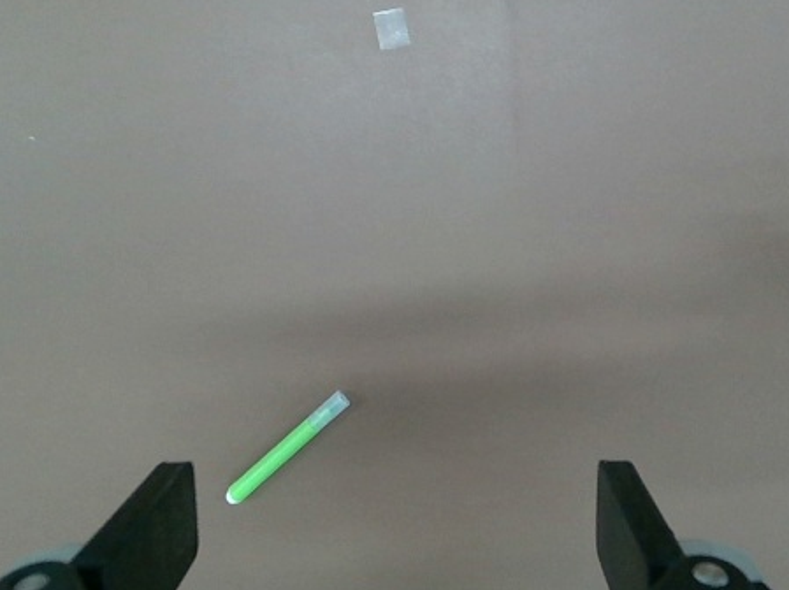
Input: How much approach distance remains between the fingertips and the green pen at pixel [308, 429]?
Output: The green pen at pixel [308, 429] is 39.1 cm ahead.
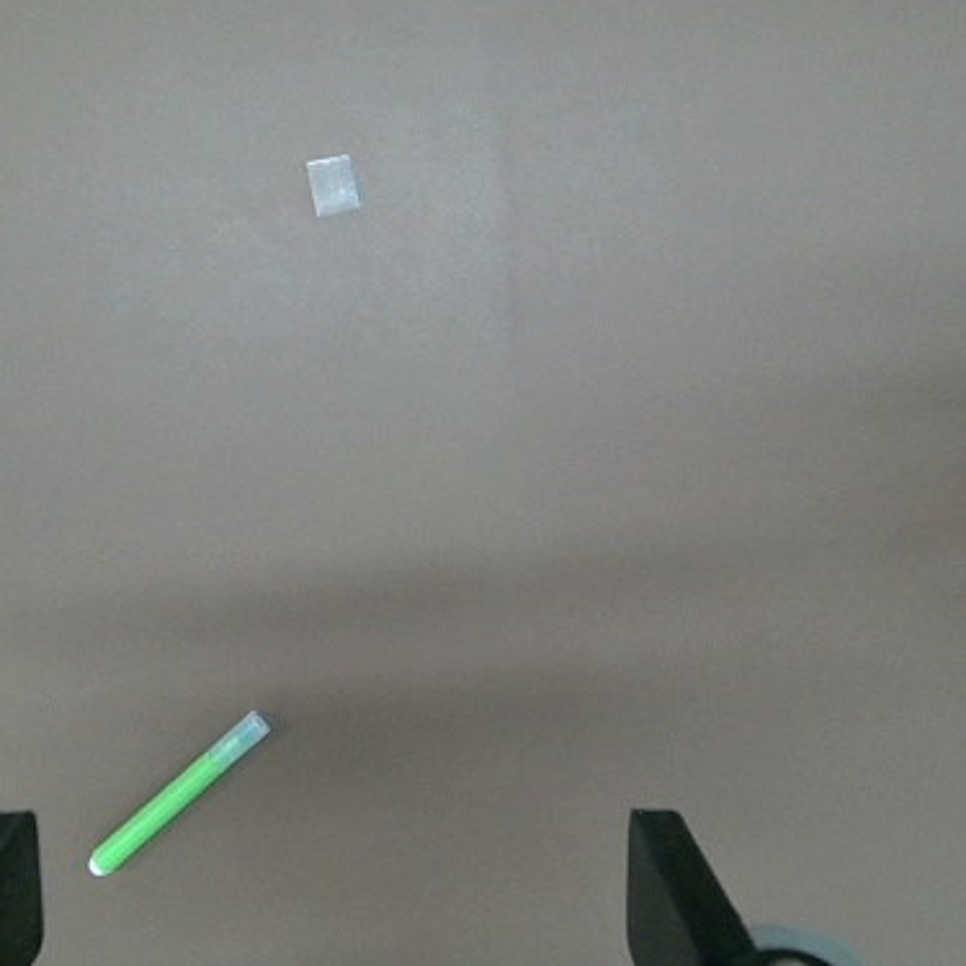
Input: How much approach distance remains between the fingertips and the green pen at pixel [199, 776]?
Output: The green pen at pixel [199, 776] is 39.5 cm ahead.
